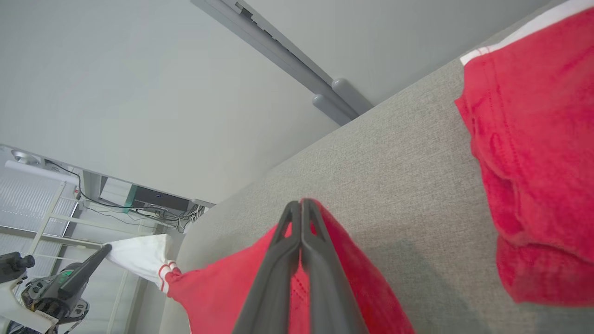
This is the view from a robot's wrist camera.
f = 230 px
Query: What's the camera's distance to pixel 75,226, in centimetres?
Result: 200 centimetres from the camera.
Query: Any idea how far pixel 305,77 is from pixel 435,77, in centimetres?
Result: Estimated: 40 centimetres.
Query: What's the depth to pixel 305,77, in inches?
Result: The depth is 22 inches.
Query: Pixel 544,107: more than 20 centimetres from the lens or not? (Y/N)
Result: N
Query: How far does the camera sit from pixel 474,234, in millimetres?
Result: Looks like 144 millimetres.
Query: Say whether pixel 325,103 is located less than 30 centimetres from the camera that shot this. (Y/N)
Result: N
